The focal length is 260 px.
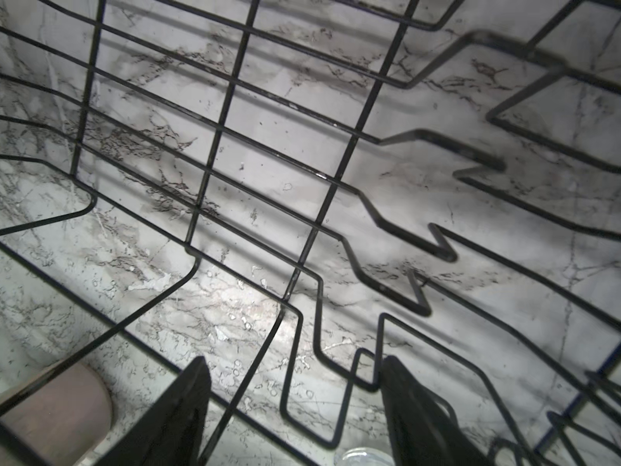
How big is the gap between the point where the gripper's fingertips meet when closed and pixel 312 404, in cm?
12.3

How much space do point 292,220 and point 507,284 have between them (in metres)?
0.130

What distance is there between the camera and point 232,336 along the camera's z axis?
8.03 inches

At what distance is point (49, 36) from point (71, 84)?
0.043 meters

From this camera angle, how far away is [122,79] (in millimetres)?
191

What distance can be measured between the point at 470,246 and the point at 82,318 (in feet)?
1.089

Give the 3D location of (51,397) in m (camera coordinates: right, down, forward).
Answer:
(-0.222, 0.132, 0.212)

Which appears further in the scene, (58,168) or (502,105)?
(58,168)

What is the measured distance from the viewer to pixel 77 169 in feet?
0.703

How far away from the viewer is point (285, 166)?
171mm

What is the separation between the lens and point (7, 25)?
20.8cm

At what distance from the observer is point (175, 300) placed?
0.211 metres

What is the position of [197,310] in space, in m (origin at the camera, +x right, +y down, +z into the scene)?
(-0.093, 0.058, 0.208)

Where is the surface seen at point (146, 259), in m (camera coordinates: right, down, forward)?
(-0.140, 0.021, 0.212)

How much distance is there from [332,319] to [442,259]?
0.079 m

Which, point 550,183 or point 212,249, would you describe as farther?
point 212,249

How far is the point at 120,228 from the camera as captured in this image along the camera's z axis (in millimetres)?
213

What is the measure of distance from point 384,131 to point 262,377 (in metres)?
0.186

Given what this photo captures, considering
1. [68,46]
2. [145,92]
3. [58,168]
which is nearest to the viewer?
[145,92]

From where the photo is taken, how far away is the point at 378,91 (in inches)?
5.98

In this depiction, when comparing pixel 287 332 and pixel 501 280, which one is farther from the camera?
pixel 287 332

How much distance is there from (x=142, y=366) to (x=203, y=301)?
9.7 cm

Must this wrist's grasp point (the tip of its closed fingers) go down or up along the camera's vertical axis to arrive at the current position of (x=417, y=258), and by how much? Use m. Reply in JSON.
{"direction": "up", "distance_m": 0.034}

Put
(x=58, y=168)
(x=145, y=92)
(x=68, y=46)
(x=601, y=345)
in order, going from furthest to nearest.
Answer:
(x=58, y=168) > (x=68, y=46) > (x=145, y=92) > (x=601, y=345)

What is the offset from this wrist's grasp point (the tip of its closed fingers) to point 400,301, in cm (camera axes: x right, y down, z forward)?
(6.2, -0.8, 7.3)

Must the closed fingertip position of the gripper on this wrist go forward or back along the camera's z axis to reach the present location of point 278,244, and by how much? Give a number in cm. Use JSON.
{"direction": "forward", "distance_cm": 8.6}

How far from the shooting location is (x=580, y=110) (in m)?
0.134
